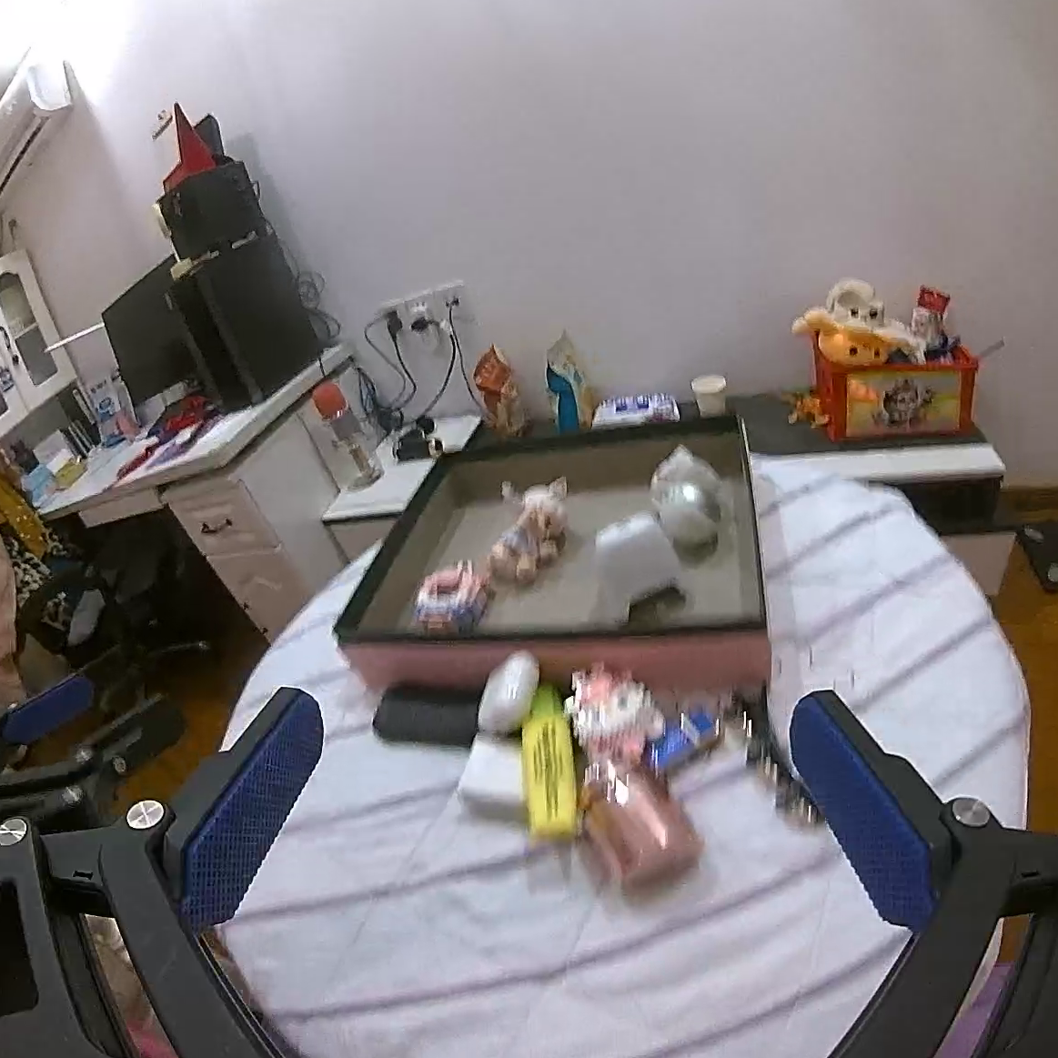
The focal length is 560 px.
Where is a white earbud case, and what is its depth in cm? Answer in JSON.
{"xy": [509, 696], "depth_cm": 29.9}
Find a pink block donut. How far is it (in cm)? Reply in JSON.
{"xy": [455, 600], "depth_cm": 40.1}
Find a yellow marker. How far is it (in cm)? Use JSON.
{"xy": [550, 764], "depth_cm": 26.6}
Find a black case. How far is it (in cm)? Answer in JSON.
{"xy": [428, 719], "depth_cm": 34.2}
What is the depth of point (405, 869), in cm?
26.8
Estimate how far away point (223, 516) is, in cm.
110.0
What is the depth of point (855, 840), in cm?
7.3
